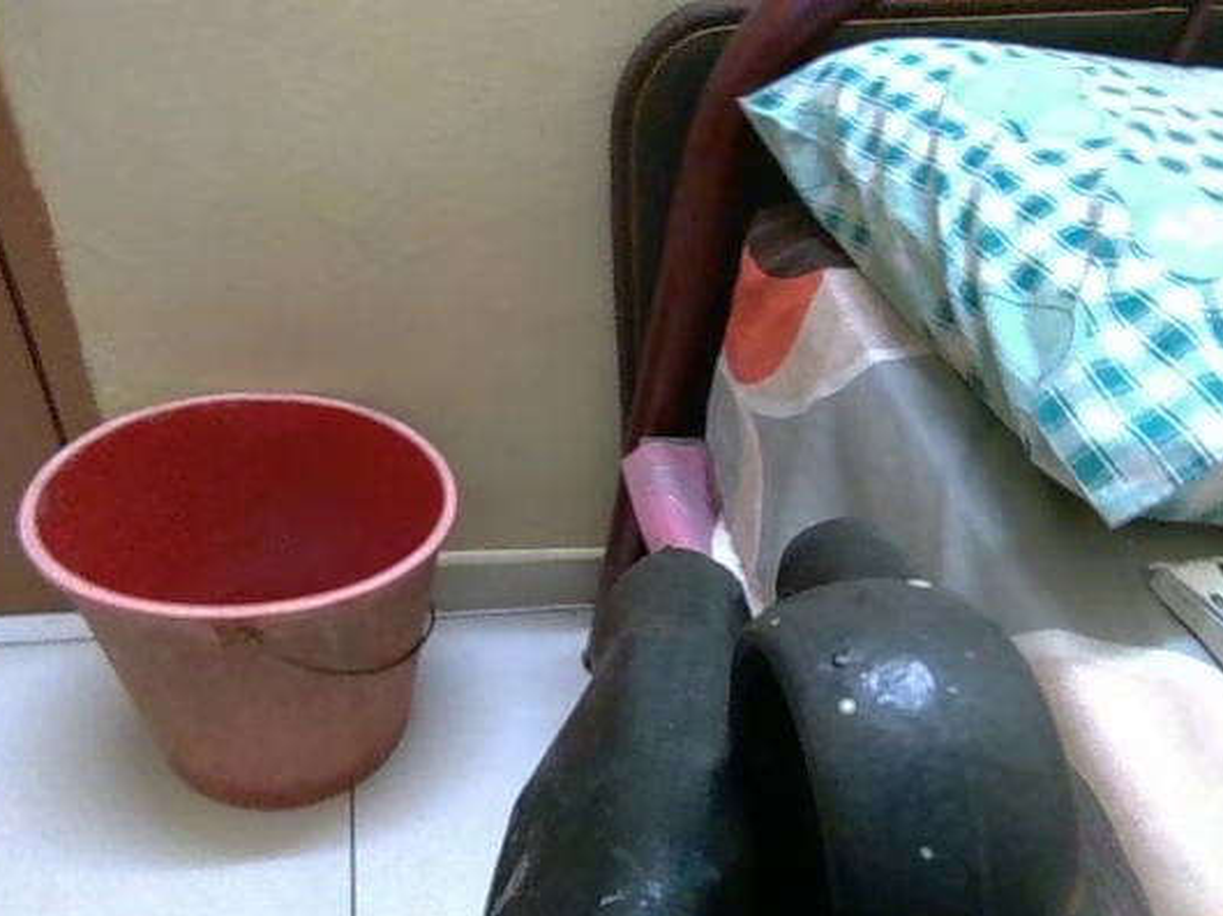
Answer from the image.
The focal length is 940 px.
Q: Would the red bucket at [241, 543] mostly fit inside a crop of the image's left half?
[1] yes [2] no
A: [1]
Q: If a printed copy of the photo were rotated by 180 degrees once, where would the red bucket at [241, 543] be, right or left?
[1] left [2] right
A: [2]
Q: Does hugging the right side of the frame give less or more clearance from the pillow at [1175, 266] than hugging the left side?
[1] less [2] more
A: [1]
